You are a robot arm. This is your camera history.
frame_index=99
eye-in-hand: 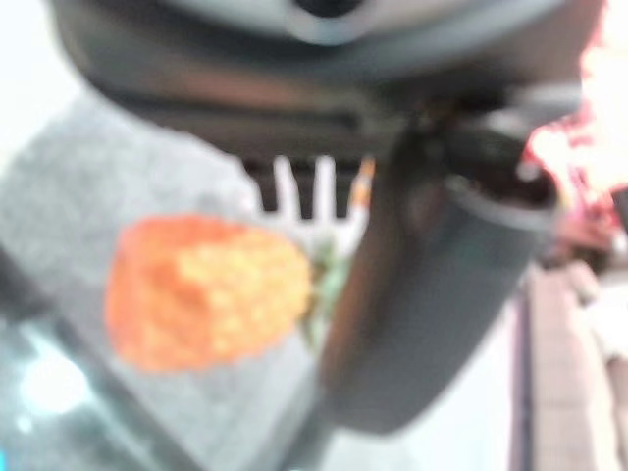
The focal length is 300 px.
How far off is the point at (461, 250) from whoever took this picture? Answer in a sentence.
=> The depth of the point at (461, 250) is 4.6cm.
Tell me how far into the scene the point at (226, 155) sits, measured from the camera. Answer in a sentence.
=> From the viewpoint of this photo, the point at (226, 155) is 8.0cm away.
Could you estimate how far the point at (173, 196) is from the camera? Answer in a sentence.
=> The point at (173, 196) has a depth from the camera of 20.8cm.
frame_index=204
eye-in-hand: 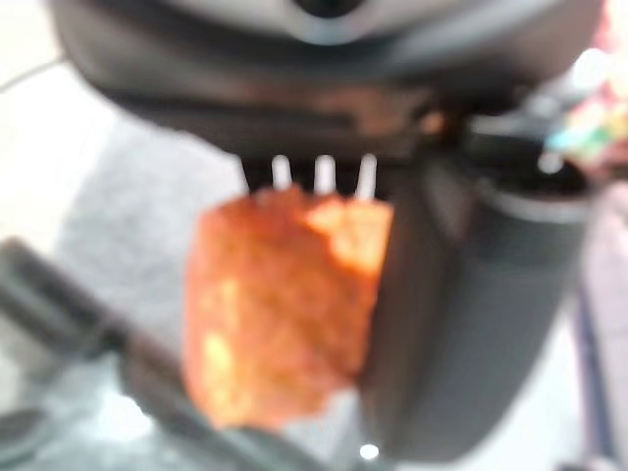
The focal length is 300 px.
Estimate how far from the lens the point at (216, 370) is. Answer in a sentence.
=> From the lens, the point at (216, 370) is about 8.9cm away.
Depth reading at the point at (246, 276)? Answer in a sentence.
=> Relative to the camera, the point at (246, 276) sits at a depth of 8.4cm.
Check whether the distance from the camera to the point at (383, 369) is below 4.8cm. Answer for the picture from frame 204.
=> Nope
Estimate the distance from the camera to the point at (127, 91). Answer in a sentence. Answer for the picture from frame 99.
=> The photo places the point at (127, 91) at a depth of 4.8cm.
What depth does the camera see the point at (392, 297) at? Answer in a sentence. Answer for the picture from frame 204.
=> The depth at the point at (392, 297) is 6.3cm.
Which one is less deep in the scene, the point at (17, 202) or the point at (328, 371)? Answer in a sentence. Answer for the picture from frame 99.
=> Of the point at (17, 202) and the point at (328, 371), the camera is closer to the point at (328, 371).
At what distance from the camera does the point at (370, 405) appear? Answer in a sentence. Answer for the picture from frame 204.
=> The point at (370, 405) appears at a camera distance of 7.3cm.
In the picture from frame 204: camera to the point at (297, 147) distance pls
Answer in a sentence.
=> The photo places the point at (297, 147) at a depth of 7.0cm.
